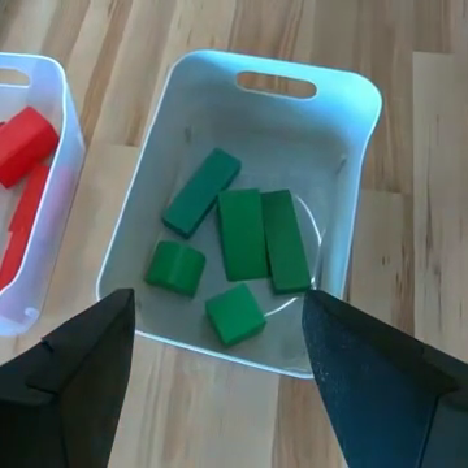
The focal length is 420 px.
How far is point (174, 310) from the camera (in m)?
0.307
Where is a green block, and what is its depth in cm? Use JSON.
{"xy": [194, 200], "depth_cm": 32.0}
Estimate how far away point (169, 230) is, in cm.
32.7
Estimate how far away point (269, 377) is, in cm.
28.8
